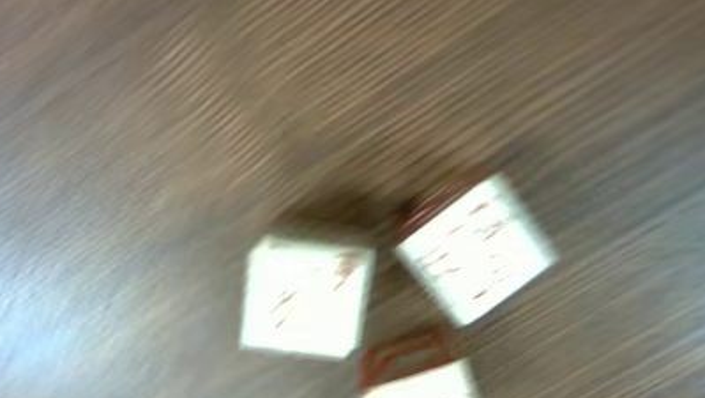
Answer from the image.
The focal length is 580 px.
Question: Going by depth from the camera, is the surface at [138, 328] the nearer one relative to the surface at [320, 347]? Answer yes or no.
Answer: No

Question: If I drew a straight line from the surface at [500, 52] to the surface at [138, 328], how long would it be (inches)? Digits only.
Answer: 5.7

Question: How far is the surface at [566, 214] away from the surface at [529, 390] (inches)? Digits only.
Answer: 2.4

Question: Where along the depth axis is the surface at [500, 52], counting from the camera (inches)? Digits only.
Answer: 6.9

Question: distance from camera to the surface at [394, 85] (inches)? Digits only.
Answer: 7.0

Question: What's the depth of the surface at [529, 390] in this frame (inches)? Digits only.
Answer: 7.5

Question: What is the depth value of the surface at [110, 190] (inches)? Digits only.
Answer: 7.2

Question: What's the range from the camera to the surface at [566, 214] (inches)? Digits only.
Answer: 7.2

